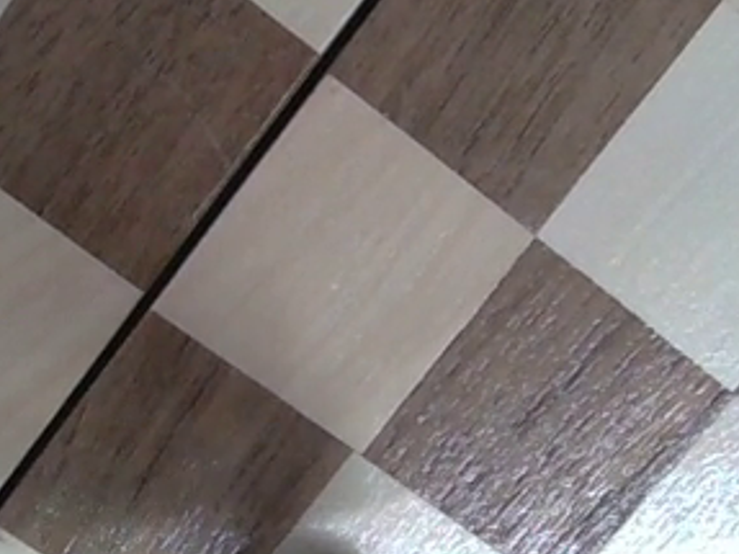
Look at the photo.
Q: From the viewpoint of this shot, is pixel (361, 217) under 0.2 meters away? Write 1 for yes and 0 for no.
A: 1
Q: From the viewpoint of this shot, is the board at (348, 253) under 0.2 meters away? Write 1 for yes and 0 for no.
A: 1
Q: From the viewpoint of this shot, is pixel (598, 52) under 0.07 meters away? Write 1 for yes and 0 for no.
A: 0
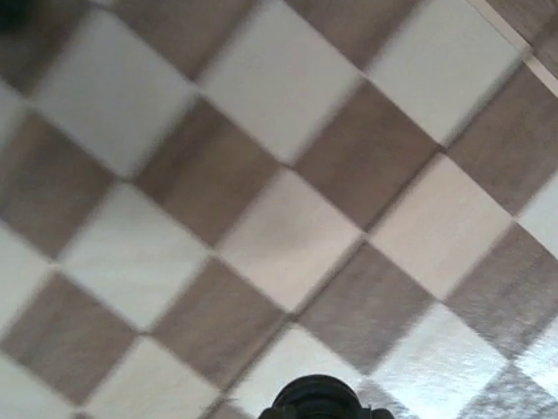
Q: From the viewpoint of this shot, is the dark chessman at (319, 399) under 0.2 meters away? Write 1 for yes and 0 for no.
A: 1
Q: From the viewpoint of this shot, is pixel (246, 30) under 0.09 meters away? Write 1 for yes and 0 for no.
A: 0
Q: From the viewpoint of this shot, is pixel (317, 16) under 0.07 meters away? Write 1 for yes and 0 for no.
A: 0
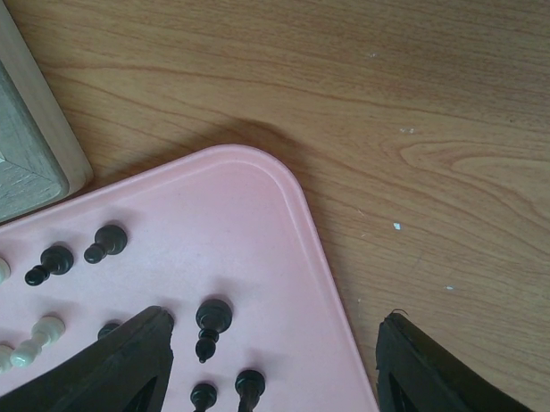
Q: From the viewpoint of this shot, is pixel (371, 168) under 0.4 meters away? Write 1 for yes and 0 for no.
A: 1
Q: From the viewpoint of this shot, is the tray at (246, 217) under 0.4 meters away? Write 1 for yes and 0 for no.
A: 1
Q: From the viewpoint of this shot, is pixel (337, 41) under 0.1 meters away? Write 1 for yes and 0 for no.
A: 0
